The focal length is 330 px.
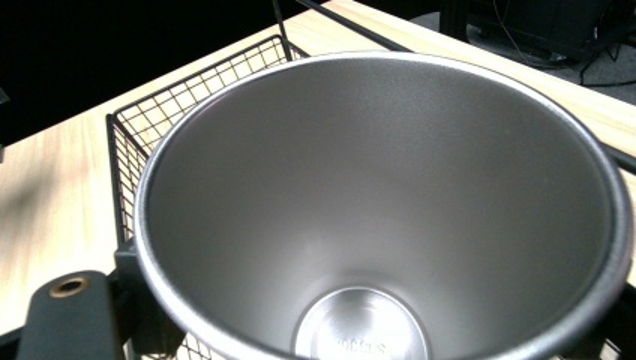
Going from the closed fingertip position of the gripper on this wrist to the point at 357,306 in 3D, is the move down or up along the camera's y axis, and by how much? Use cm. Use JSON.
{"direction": "down", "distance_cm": 4.1}

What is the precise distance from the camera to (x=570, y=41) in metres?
1.203

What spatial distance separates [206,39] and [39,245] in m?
0.882

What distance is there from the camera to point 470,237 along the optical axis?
9.4 cm

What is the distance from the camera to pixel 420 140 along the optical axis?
0.320 feet

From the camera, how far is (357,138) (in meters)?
0.103

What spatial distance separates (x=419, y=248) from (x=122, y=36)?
1040mm

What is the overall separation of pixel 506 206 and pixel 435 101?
3.4 centimetres

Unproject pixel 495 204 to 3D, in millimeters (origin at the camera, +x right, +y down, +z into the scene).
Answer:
(48, 7, 87)

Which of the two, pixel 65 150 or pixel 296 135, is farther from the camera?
pixel 65 150

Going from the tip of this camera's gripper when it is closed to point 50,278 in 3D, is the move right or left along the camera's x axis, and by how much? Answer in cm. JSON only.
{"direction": "left", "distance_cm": 21.4}

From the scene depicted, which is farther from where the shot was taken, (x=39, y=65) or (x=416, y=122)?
(x=39, y=65)

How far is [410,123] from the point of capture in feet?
0.319

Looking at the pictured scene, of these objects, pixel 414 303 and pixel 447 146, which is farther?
pixel 414 303

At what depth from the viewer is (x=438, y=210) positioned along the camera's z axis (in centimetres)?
10.1

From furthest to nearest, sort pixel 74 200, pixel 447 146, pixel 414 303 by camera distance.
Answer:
pixel 74 200, pixel 414 303, pixel 447 146

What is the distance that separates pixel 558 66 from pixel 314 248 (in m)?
1.575

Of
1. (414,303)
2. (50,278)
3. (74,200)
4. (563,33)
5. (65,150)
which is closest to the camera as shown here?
(414,303)

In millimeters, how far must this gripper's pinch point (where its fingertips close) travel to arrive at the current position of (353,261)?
28

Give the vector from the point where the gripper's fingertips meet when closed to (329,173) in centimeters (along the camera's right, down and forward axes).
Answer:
(-0.5, -0.9, -0.3)

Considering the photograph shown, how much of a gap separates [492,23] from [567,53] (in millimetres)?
314

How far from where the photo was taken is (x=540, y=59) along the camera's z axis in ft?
4.338

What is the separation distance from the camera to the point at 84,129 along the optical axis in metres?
0.395

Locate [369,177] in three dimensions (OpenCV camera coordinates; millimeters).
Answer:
(17, -1, 109)

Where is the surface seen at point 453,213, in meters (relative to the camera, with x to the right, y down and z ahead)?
(0.041, 0.010, 0.098)

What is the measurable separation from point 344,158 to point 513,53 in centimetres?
159.9

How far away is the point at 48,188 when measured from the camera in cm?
32.9
